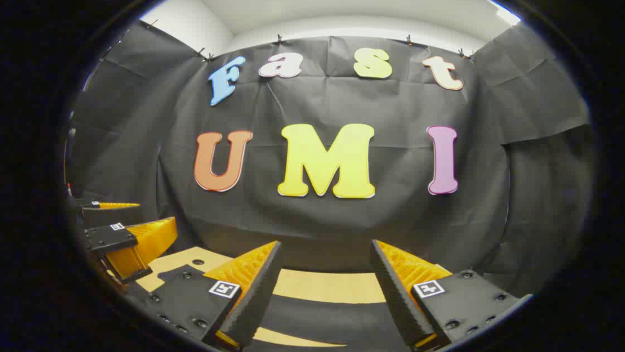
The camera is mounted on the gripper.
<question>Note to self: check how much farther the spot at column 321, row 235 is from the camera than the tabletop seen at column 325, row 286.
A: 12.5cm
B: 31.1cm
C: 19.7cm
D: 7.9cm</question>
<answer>A</answer>
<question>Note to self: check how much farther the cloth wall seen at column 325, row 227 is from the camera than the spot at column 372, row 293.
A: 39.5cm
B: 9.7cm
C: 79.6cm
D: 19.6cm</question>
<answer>D</answer>
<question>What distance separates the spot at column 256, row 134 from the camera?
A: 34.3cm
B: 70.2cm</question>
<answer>B</answer>
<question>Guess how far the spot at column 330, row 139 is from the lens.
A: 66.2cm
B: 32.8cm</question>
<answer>A</answer>
